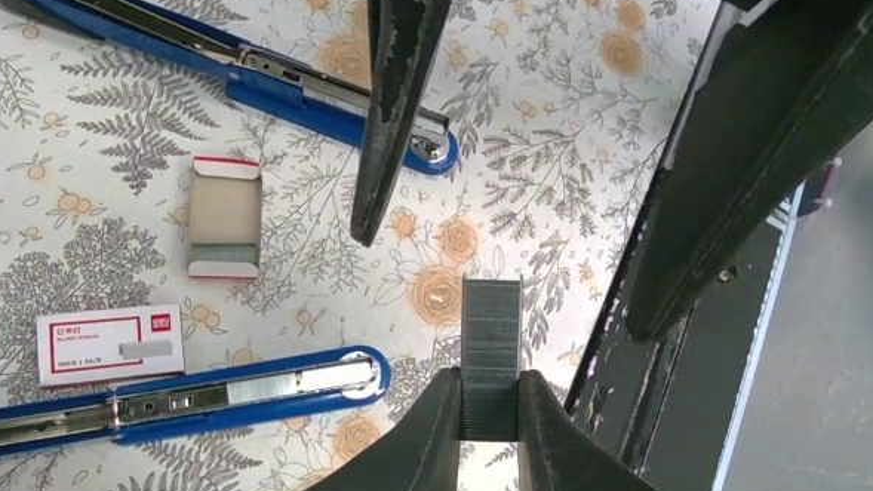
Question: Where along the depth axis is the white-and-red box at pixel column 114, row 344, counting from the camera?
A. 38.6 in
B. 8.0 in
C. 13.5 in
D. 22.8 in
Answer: C

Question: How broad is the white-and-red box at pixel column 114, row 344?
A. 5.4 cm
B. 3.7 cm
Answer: B

